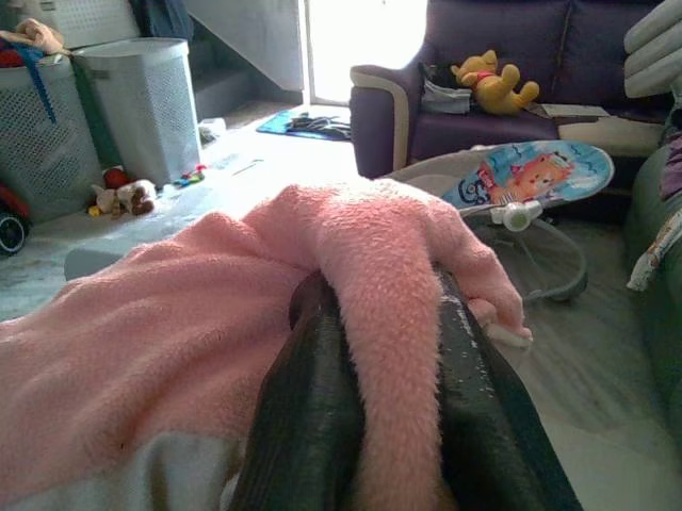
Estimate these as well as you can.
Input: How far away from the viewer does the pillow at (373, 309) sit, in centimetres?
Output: 6.1 cm from the camera.
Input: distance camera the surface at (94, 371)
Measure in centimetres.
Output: I'd estimate 9.3 cm.
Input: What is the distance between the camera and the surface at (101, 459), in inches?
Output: 3.1 in, roughly.
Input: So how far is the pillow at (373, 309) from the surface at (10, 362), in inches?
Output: ~3.9 in
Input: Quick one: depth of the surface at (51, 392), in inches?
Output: I'd estimate 3.5 in.
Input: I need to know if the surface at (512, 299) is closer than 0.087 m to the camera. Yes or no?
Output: no
